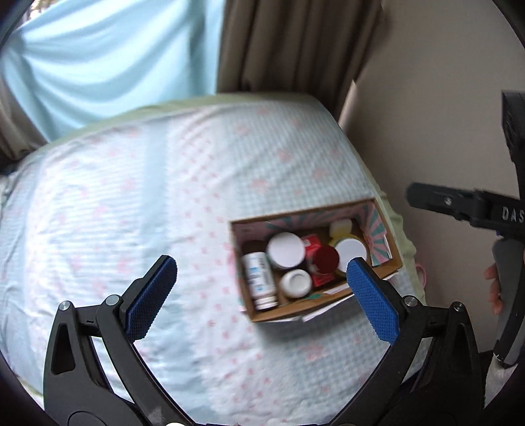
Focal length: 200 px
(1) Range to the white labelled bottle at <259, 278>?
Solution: Around 35.0 cm
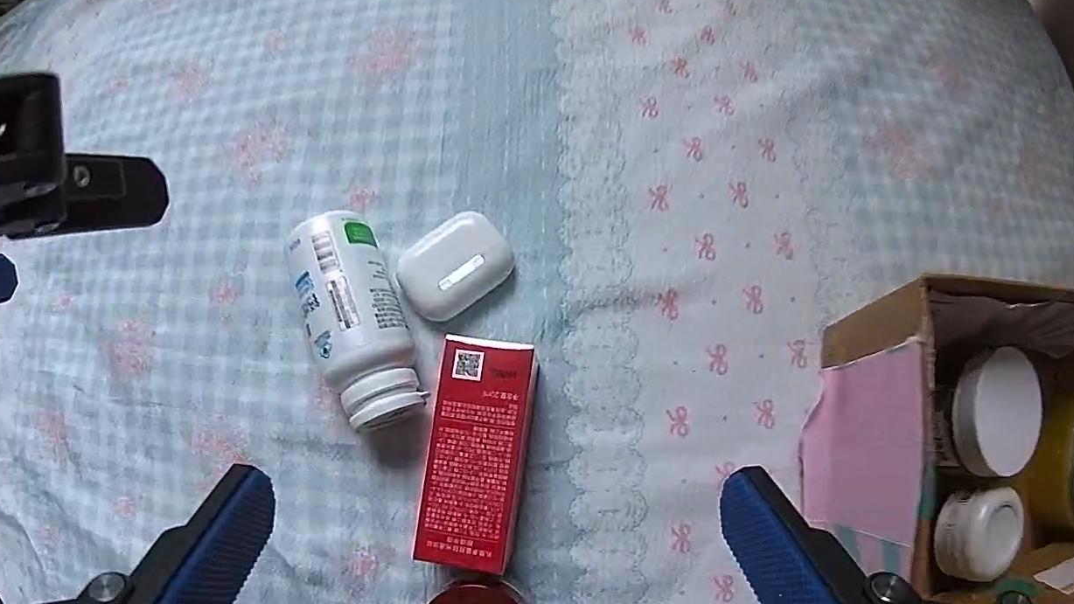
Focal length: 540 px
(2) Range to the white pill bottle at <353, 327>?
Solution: Around 24.3 cm
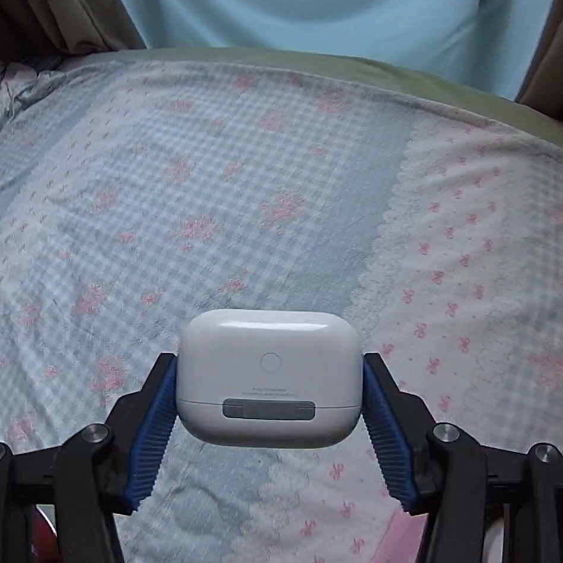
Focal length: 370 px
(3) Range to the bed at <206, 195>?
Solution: Around 45.8 cm
